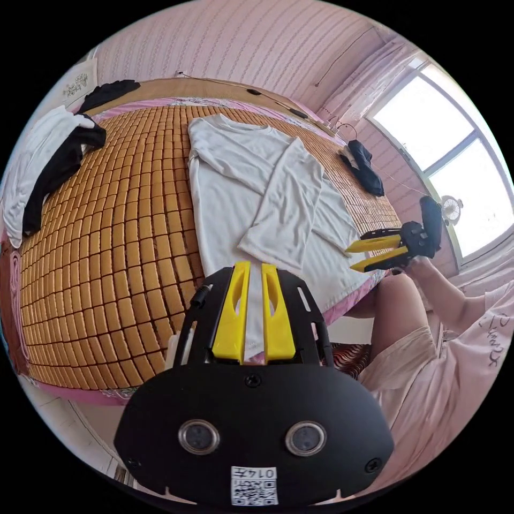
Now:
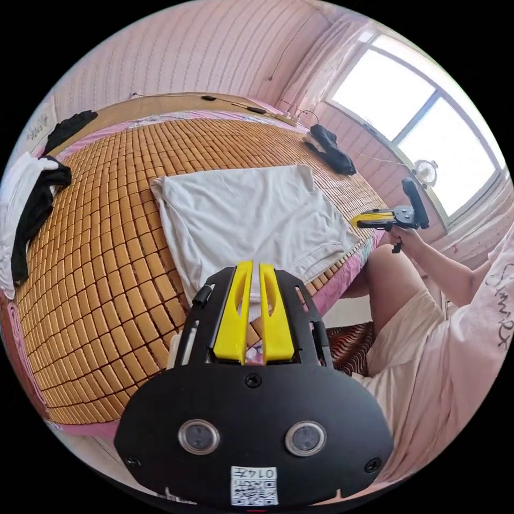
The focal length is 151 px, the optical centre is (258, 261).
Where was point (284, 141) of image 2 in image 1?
[320, 149]
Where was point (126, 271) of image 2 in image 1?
[146, 244]
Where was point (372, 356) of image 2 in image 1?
[365, 377]
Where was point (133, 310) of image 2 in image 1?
[146, 284]
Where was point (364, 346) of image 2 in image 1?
[358, 366]
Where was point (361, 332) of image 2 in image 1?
[358, 353]
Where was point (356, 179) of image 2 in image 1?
[383, 202]
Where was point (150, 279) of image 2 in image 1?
[170, 257]
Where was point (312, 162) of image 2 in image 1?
[344, 176]
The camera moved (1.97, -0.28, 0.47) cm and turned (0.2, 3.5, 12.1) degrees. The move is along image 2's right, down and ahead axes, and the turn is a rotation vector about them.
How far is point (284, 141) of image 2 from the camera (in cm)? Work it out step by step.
Same point in image 1: (320, 149)
Lens distortion: too large to triangulate
Depth ≈ 67.0 cm
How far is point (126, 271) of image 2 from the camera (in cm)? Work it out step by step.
Same point in image 1: (146, 244)
Lens distortion: too large to triangulate
Depth ≈ 19.6 cm
